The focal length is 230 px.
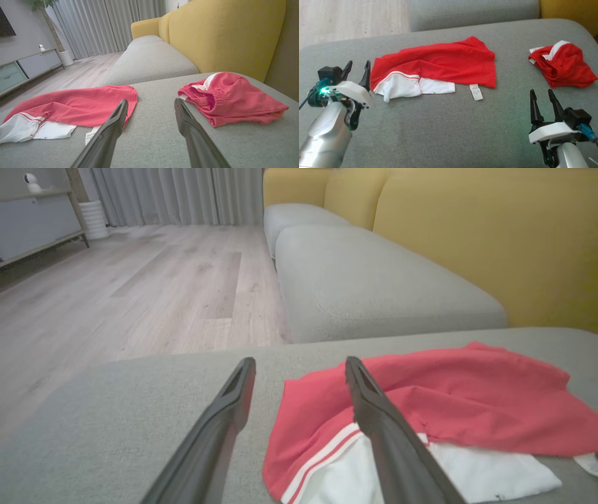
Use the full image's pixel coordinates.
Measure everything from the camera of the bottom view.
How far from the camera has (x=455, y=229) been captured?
821 mm

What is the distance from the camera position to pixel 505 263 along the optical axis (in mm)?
653

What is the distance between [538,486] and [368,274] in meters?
0.59

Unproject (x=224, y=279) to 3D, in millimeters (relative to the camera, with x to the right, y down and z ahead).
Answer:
(-508, -456, 1561)

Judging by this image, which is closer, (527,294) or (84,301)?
(527,294)

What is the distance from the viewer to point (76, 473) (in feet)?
0.67

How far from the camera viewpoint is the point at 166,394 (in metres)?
0.28

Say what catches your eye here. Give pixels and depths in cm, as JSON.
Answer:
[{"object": "garment", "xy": [467, 392], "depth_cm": 25.3}]

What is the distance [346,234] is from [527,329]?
2.829 ft

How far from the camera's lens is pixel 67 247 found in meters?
2.13

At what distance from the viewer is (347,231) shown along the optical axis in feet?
3.92

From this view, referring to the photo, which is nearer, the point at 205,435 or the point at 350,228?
the point at 205,435

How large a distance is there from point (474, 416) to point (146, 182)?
12.941 ft

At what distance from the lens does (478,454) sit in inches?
8.56

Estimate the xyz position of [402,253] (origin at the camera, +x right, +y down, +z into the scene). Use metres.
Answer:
(0.411, -0.367, 0.889)

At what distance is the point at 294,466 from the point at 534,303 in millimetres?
789

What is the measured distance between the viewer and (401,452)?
0.06 metres

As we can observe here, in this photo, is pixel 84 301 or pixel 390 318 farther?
pixel 84 301
